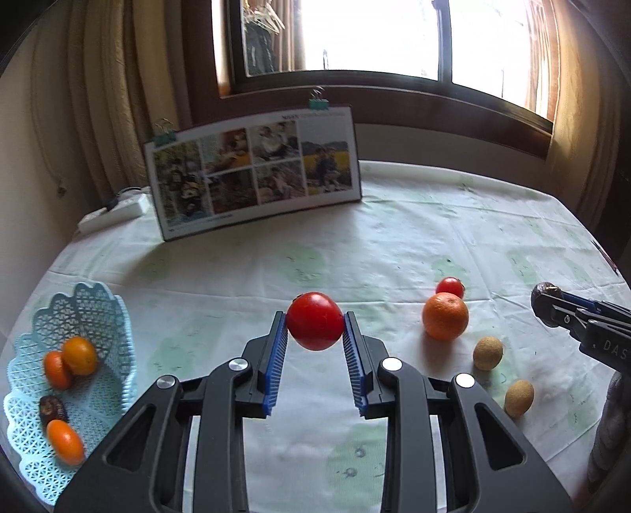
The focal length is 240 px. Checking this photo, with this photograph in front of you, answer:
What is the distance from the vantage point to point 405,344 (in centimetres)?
17.2

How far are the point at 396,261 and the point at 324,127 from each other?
0.663ft

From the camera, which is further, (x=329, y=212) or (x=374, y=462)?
(x=329, y=212)

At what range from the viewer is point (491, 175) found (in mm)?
620

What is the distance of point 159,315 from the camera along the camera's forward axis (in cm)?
20.1

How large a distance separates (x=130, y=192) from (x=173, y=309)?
0.386 meters

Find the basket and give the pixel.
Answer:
[99,316]

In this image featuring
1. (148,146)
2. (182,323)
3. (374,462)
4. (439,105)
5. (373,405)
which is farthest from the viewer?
(439,105)

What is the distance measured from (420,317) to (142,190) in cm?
56.8

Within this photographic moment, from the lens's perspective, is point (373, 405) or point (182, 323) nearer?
point (373, 405)

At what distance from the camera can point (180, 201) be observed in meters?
0.283

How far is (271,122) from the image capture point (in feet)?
0.912

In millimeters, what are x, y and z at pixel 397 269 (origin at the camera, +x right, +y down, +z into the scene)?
(85, 10, 236)

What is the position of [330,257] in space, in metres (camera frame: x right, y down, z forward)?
(0.018, -0.002, 0.254)

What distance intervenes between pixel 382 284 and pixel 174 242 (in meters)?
0.270

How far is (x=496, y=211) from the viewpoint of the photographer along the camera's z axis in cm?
32.5

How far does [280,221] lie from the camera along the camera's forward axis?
315mm

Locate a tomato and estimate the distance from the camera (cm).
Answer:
(314,321), 10.8 cm

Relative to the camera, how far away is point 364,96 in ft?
1.838
